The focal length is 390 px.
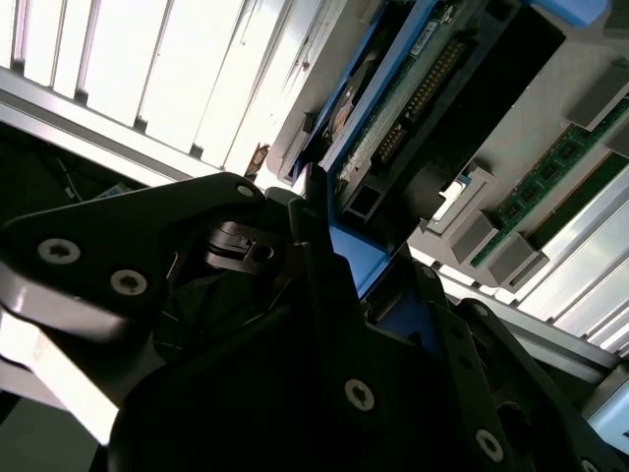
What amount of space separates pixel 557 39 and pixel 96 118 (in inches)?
10.30

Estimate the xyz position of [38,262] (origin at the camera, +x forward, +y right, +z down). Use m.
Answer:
(0.063, -0.045, 0.005)

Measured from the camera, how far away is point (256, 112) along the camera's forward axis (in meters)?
0.254

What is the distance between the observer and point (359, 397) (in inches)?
2.57

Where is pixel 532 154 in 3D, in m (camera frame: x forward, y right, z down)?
(0.252, 0.143, -0.052)

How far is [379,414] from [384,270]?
0.077 m

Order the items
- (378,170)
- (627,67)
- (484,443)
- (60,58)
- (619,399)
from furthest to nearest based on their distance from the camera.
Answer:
(619,399)
(60,58)
(627,67)
(378,170)
(484,443)

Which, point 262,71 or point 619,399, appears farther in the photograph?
point 619,399

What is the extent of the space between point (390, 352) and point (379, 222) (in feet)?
0.187

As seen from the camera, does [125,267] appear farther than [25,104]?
No

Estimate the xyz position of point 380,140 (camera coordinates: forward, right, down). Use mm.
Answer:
(127, 22, -31)

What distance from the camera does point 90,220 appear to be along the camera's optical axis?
0.249 ft

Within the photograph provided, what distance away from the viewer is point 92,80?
0.247 metres

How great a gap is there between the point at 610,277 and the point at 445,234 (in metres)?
0.152

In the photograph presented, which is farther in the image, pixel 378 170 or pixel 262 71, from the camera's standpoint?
pixel 262 71

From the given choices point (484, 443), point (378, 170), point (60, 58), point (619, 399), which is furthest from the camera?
point (619, 399)

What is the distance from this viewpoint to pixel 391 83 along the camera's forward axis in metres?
0.136

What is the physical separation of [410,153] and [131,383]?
0.326ft

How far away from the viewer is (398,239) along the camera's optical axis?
5.39 inches

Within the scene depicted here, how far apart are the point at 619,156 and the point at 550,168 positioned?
4.8 centimetres

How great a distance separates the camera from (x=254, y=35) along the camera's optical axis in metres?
0.231

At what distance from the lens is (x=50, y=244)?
0.220 ft

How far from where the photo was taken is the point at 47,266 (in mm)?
63
